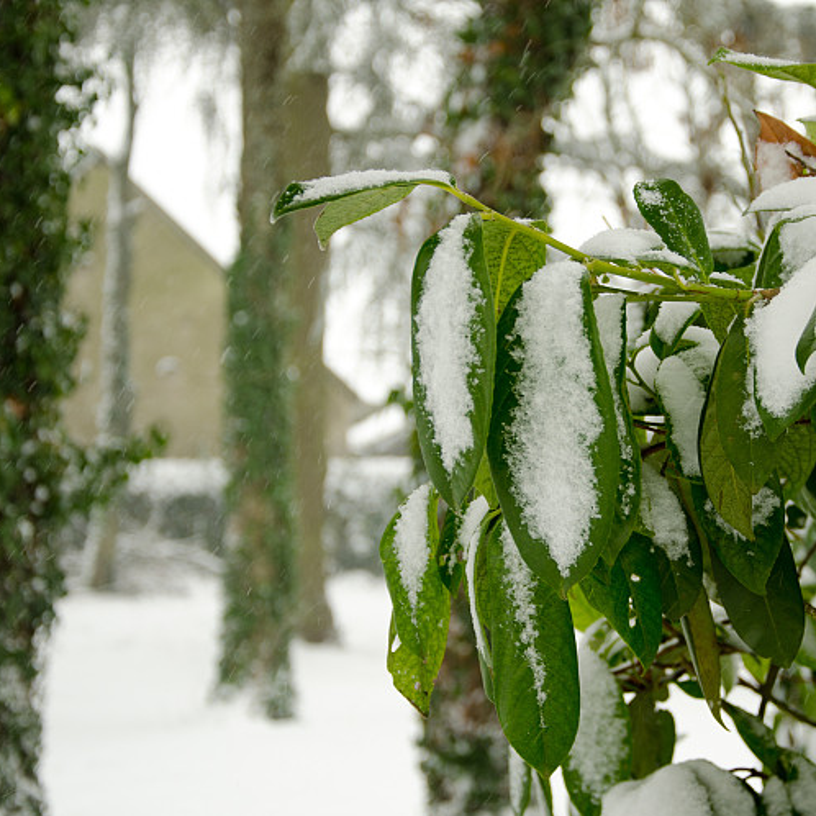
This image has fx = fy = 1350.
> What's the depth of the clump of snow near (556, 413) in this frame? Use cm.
54.4 cm from the camera.
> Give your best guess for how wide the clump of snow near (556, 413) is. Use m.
Close to 0.034 m.
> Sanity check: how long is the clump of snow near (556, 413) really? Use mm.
Estimated 123 mm.
